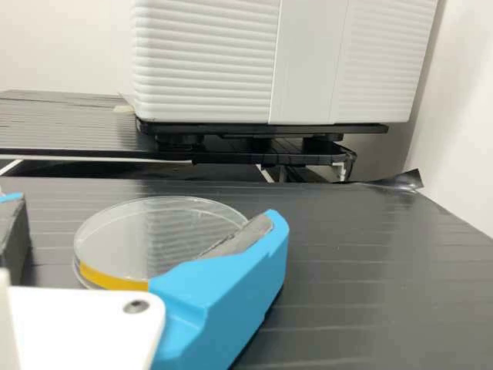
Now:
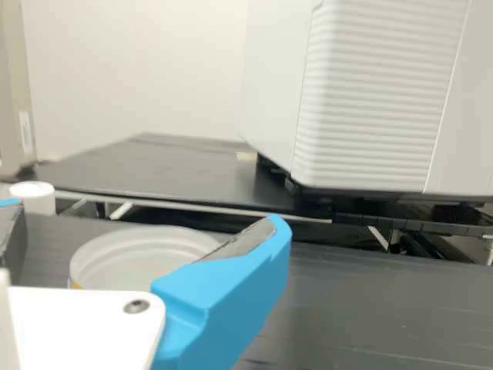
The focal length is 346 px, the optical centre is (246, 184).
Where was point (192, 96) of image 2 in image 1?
[69, 45]
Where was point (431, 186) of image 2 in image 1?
[275, 116]
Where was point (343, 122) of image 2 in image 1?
[175, 49]
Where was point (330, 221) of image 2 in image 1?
[191, 161]
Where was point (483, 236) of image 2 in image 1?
[332, 164]
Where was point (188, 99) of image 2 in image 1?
[64, 49]
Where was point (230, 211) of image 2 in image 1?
[77, 159]
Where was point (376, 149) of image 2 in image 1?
[214, 78]
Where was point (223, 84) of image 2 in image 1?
[103, 31]
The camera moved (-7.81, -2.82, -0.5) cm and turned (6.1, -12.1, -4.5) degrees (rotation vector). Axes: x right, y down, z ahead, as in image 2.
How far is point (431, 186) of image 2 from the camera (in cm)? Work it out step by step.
Same point in image 1: (275, 116)
Lens distortion: small
Without the rotation = (275, 116) rotated by (-6.1, 12.1, 4.5) degrees = (354, 157)
Shift in x = 354 - 431 = -77 px
Pixels from centre = 354 - 246 = 108 px
Depth = (focal length * move right - pixels from centre * move ahead) / shift = (346 * (-7.81) - 108 * (-0.5)) / (-77) = (-2702.26 - (-54)) / (-77) = -2648.26 / (-77) = 34.4 cm
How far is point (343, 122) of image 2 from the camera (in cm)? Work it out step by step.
Same point in image 1: (175, 49)
Lens distortion: small
Without the rotation = (175, 49) rotated by (-6.1, 12.1, 4.5) degrees = (259, 90)
Shift in x = 259 - 343 = -84 px
Pixels from centre = 259 - 246 = 13 px
Depth = (focal length * move right - pixels from centre * move ahead) / shift = (346 * (-7.81) - 13 * (-0.5)) / (-84) = (-2702.26 - (-6.5)) / (-84) = -2695.76 / (-84) = 32.1 cm
